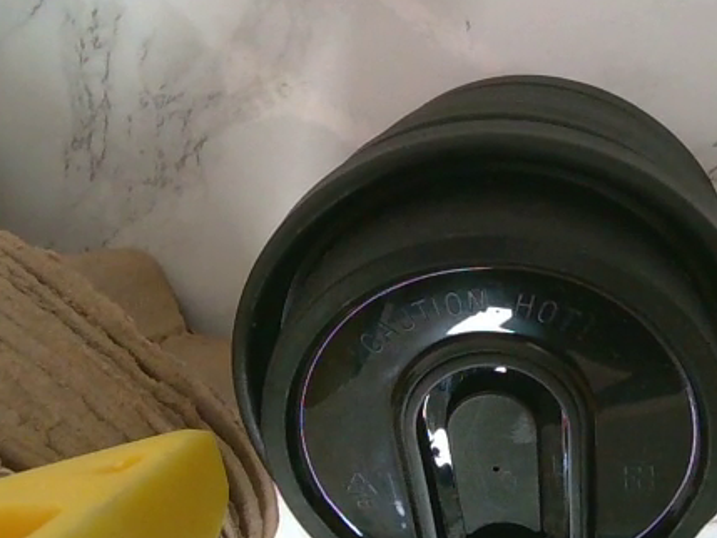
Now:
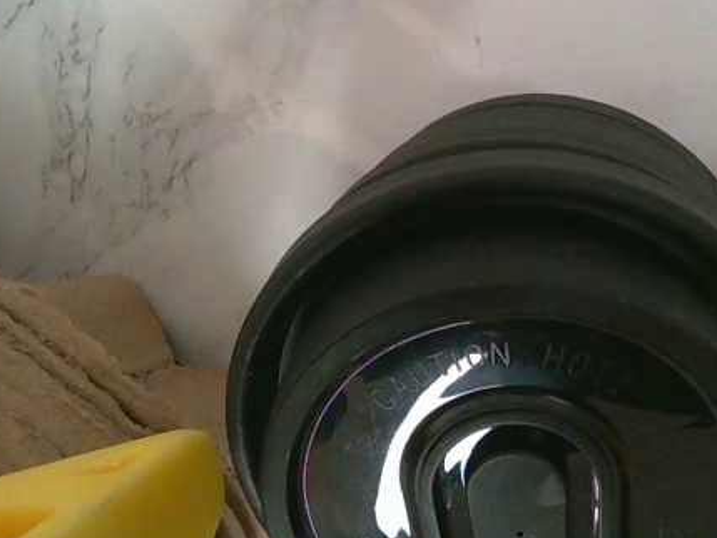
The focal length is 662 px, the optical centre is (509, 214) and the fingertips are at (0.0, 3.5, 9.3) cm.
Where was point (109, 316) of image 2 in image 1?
[126, 285]
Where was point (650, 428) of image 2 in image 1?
[614, 373]
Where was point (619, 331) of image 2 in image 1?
[582, 281]
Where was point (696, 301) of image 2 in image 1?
[657, 258]
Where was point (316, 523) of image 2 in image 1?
[312, 458]
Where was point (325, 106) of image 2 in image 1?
[326, 88]
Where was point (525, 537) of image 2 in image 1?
[501, 472]
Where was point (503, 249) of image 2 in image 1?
[480, 208]
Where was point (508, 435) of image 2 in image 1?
[484, 376]
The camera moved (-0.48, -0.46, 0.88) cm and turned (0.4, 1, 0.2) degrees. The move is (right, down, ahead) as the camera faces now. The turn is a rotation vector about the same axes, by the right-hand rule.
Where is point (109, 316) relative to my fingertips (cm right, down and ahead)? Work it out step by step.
Same point in image 1: (126, 285)
Lens distortion: small
With the camera's turn undone = (126, 285) rotated by (-0.4, -1, -0.2) degrees = (110, 292)
Shift in y = 292 − 316 = -24 px
Pixels from centre = 292 − 214 = 78 px
Depth = (focal length × move down − pixels from centre × move ahead) / shift = (662 × (-0.46) − 78 × 0.88) / (-24) = (-304.52 − 68.64) / (-24) = -373.16 / (-24) = 15.5 cm
Right of the camera = (x − centre x) × depth / focal length = (109 − 509) × 15.5 / 662 = -9.4 cm
Down from the camera = (y − centre y) × depth / focal length = (316 − 214) × 15.5 / 662 = 2.4 cm
Offset = (right, down, depth) − fingertips = (-9.4, 2.4, 15.5) − (0.0, 3.5, 9.3) = (-9.4, -1.1, 6.2) cm
Between the fingers? no
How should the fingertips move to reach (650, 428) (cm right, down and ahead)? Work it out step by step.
Same point in image 1: (614, 373)
Lens distortion: small
With the camera's turn undone = (614, 373) rotated by (-0.4, -1, -0.2) degrees = (603, 377)
Shift in y = 377 − 428 = -51 px
Pixels from centre = 377 − 214 = 163 px
Depth = (focal length × move down − pixels from centre × move ahead) / shift = (662 × (-0.46) − 163 × 0.88) / (-51) = (-304.52 − 143.44) / (-51) = -447.96 / (-51) = 8.8 cm
Right of the camera = (x − centre x) × depth / focal length = (650 − 509) × 8.8 / 662 = 1.9 cm
Down from the camera = (y − centre y) × depth / focal length = (428 − 214) × 8.8 / 662 = 2.8 cm
Offset = (right, down, depth) − fingertips = (1.9, 2.8, 8.8) − (0.0, 3.5, 9.3) = (1.9, -0.7, -0.5) cm
Between the fingers? yes
